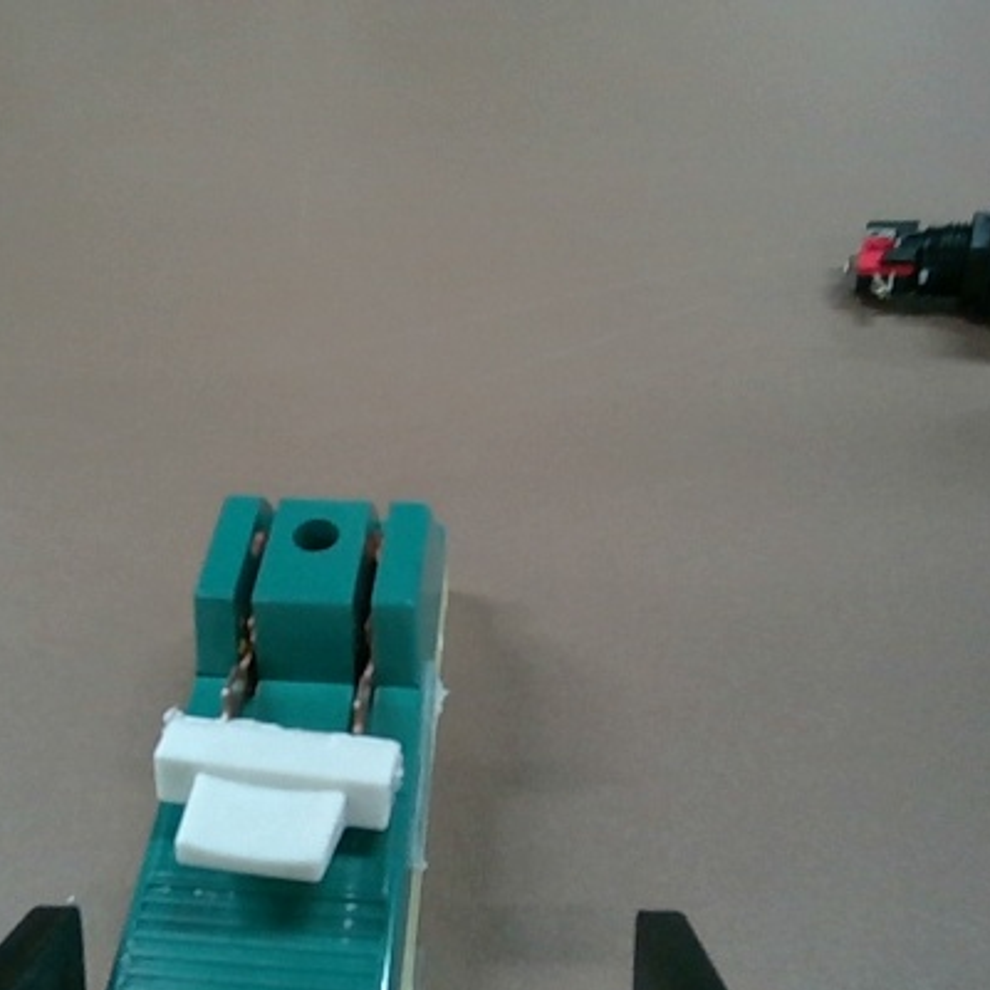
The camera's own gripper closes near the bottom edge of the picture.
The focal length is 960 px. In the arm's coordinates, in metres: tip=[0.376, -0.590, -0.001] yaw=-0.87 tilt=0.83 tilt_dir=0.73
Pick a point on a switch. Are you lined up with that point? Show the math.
Switch: pixel (293, 929)
Where the gripper would land, going straight down: (358, 967)
Error right in the image ≈ -0.008 m
Error up in the image ≈ -0.003 m
Image right, in the arm's axes = (cos(yaw), sin(yaw)) = (cos(-0.87), sin(-0.87)) = (0.645, -0.764)
Image up, in the arm's axes = (-sin(yaw), cos(yaw)) = (0.764, 0.645)
Move = error right · image right + error up · image up = -0.008 · (0.645, -0.764) + (-0.003) · (0.764, 0.645) = (-0.007, 0.004) m
Goal = tip + move = (0.376, -0.590) + (-0.007, 0.004) = (0.369, -0.586) m
Length of the move = √((-0.007)² + 0.004²) = 0.008 m
Lined up (within 0.02 m)? 0.008 < 0.02, so yes
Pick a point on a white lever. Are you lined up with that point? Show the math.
White lever: pixel (278, 788)
Where the gripper would land, going straight down: (358, 967)
Error right in the image ≈ -0.010 m
Error up in the image ≈ 0.013 m
Image right, in the arm's axes = (cos(yaw), sin(yaw)) = (cos(-0.87), sin(-0.87)) = (0.645, -0.764)
Image up, in the arm's axes = (-sin(yaw), cos(yaw)) = (0.764, 0.645)
Move = error right · image right + error up · image up = -0.010 · (0.645, -0.764) + 0.013 · (0.764, 0.645) = (0.003, 0.016) m
Goal = tip + move = (0.376, -0.590) + (0.003, 0.016) = (0.379, -0.574) m
Length of the move = √(0.003² + 0.016²) = 0.016 m
Lined up (within 0.02 m)? 0.016 < 0.02, so yes
